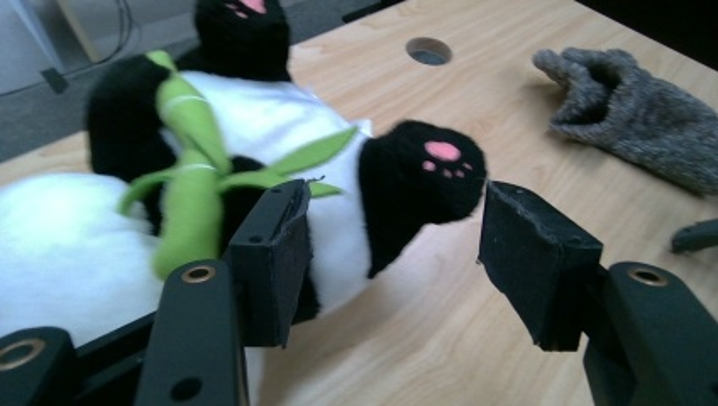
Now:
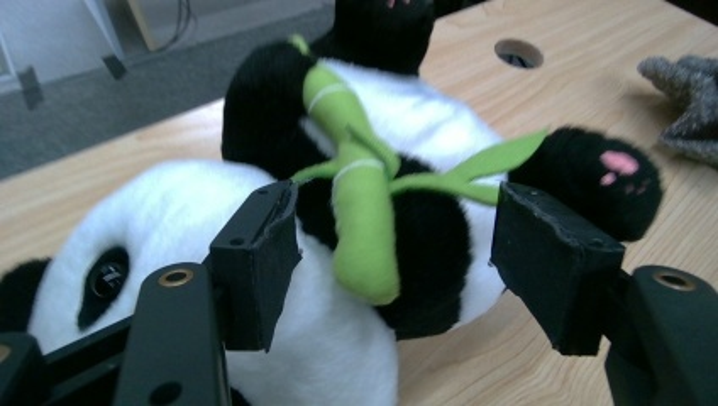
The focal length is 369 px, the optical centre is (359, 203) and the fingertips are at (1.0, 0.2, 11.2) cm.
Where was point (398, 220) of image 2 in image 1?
[226, 216]
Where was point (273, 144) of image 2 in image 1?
[129, 154]
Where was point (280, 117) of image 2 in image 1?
[135, 129]
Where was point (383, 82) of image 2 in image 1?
[247, 89]
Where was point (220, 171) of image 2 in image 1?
[68, 183]
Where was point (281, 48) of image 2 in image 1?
[134, 63]
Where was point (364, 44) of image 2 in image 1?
[225, 55]
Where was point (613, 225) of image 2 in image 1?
[442, 207]
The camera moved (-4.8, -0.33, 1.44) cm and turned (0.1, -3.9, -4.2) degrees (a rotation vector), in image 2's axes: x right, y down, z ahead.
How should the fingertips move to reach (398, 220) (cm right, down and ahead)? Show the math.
Match in image 1: (226, 216)
Lens distortion: small
With the camera's turn undone = (226, 216) rotated by (-0.1, 3.9, 4.2) degrees = (253, 208)
Parallax in x = 253 - 398 = -145 px
Pixels from centre = 253 - 359 = -106 px
Depth = (focal length * move right - pixels from centre * move ahead) / parallax = (369 * (-4.8) - (-106) * 1.44) / (-145) = (-1771.2 - (-152.64)) / (-145) = -1618.56 / (-145) = 11.2 cm
Right of the camera = (x - centre x) * depth / focal length = (398 - 359) * 11.2 / 369 = 1.2 cm
Down from the camera = (y - centre y) * depth / focal length = (220 - 203) * 11.2 / 369 = 0.5 cm
Offset = (right, down, depth) - fingertips = (1.2, 0.5, 11.2) - (1.0, 0.2, 11.2) = (0.2, 0.3, 0.0) cm
Would closing now pinch that exact spot? yes
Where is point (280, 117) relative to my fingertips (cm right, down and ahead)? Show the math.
Match in image 1: (135, 129)
Lens distortion: small
With the camera's turn undone = (135, 129) rotated by (-0.1, 3.9, 4.2) degrees = (174, 118)
Parallax in x = 174 - 280 = -106 px
Pixels from centre = 174 - 359 = -185 px
Depth = (focal length * move right - pixels from centre * move ahead) / parallax = (369 * (-4.8) - (-185) * 1.44) / (-106) = (-1771.2 - (-266.4)) / (-106) = -1504.8 / (-106) = 14.2 cm
Right of the camera = (x - centre x) * depth / focal length = (280 - 359) * 14.2 / 369 = -3.0 cm
Down from the camera = (y - centre y) * depth / focal length = (117 - 203) * 14.2 / 369 = -3.3 cm
Offset = (right, down, depth) - fingertips = (-3.0, -3.3, 14.2) - (1.0, 0.2, 11.2) = (-4.0, -3.5, 3.0) cm
Would closing now pinch that exact spot? no
